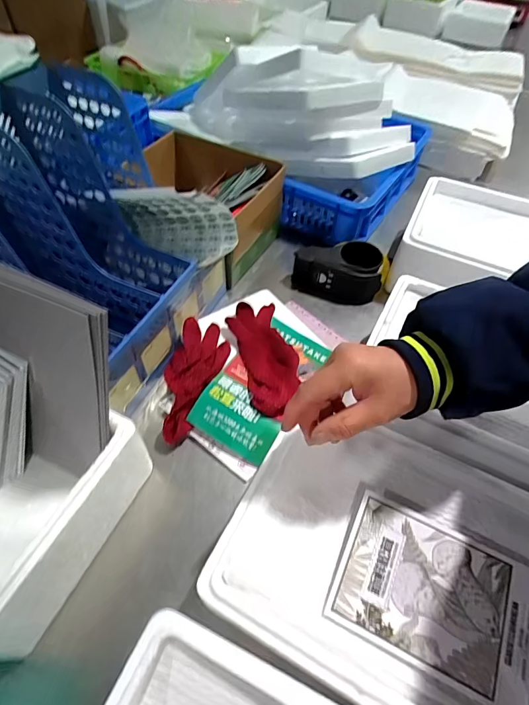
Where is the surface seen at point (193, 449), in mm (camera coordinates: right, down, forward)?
(-96, 130, 536)

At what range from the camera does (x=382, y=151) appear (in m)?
0.743

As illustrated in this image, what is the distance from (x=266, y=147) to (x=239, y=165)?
0.108 metres

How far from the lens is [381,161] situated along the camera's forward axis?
0.741 meters

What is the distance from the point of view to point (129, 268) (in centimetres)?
65.7

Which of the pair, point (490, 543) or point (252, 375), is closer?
point (490, 543)

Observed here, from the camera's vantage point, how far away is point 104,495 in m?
0.426

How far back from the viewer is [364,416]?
31.8cm

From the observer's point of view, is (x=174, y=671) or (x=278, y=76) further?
(x=278, y=76)

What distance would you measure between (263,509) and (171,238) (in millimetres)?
450

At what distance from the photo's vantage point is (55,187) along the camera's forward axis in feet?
1.867

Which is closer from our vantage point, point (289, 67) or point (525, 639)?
point (525, 639)

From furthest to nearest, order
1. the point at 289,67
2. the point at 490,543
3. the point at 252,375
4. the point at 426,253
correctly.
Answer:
the point at 289,67, the point at 426,253, the point at 252,375, the point at 490,543

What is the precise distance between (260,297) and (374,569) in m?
0.431

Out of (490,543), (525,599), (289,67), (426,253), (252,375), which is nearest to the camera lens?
(525,599)

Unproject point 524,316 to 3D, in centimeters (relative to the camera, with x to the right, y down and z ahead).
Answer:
(20.0, -2.8, 30.7)

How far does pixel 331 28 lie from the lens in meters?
1.100

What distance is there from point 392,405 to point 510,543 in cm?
21.2

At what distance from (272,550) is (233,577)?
0.135 ft

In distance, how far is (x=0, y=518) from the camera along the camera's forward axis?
466 millimetres

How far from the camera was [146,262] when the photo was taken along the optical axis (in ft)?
2.098

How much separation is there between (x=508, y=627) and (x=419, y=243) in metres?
0.506

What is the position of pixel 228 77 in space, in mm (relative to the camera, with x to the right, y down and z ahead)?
(-70, -536, 774)
